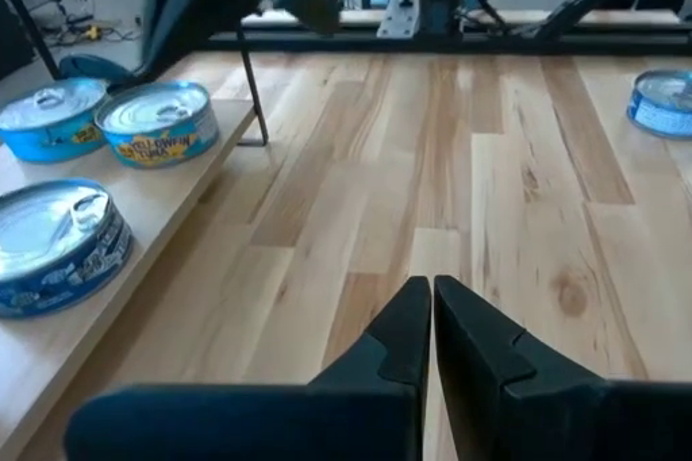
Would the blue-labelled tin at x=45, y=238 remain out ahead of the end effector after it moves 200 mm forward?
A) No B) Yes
A)
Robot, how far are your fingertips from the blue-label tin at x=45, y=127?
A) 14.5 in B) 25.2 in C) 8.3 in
A)
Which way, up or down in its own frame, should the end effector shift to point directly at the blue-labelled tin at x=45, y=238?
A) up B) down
B)
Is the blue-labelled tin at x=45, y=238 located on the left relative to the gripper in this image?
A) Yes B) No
A)
